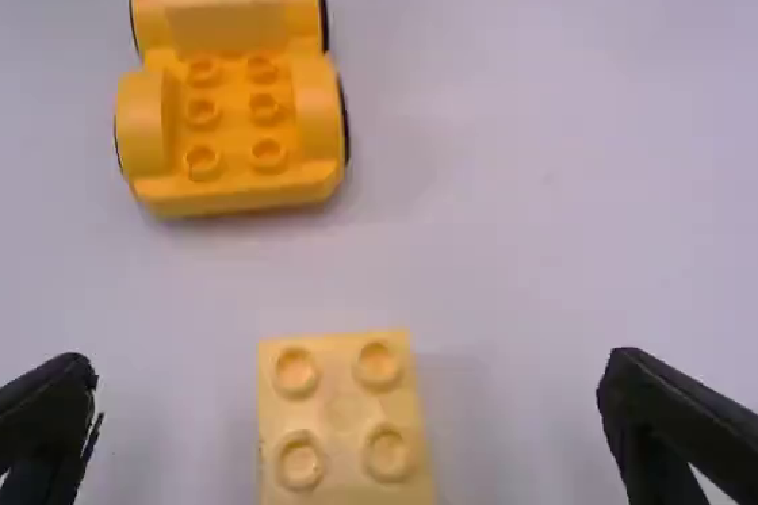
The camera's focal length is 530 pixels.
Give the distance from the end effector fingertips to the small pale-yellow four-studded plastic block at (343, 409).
1.5 cm
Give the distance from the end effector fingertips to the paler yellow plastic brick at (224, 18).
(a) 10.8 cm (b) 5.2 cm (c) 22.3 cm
(a)
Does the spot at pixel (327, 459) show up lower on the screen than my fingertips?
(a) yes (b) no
(a)
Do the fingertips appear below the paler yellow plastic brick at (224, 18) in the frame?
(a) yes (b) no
(a)
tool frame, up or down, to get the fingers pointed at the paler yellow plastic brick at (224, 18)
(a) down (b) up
(b)
